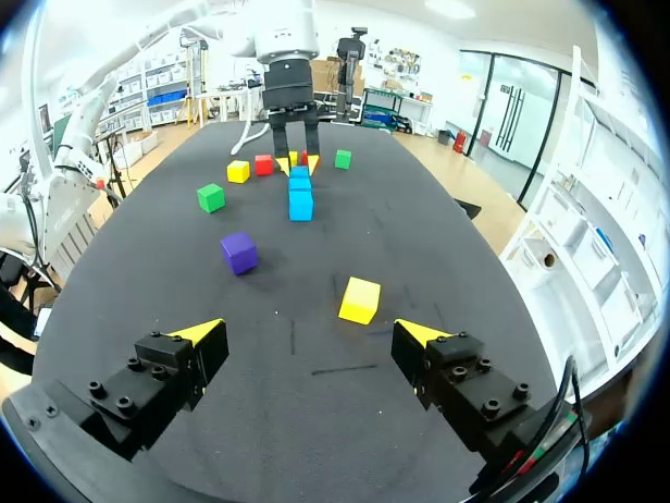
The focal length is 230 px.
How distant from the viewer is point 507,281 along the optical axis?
28.9 centimetres

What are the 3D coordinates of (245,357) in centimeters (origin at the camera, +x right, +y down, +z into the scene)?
(-7.5, 9.2, 17.1)

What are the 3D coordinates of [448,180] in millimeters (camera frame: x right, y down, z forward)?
(1422, -862, 2502)

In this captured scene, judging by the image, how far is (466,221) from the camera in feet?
1.28

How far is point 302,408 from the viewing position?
0.487 feet

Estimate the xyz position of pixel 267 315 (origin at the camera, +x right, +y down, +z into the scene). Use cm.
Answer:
(-6.3, 6.1, 20.5)

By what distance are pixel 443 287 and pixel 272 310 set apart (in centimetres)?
20.2

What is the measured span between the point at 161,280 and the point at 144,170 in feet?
8.53

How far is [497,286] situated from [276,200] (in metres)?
0.36

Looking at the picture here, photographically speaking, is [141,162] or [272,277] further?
[141,162]

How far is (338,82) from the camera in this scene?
223.9 cm

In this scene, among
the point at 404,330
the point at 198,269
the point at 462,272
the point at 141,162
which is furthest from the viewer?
the point at 141,162

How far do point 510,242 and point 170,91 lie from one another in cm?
526.1

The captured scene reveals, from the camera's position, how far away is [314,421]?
0.14 metres

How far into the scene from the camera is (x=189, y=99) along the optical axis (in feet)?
8.98

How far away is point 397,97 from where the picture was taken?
3432 mm

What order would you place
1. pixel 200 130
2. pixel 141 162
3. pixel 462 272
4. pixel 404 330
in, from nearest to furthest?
1. pixel 404 330
2. pixel 462 272
3. pixel 200 130
4. pixel 141 162

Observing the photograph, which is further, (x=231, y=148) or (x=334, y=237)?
(x=231, y=148)

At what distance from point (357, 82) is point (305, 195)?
373.4 centimetres

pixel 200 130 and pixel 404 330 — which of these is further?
pixel 200 130

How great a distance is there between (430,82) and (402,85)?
2.210ft

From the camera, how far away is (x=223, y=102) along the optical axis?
1.98 m

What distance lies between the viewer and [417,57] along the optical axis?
3.17m
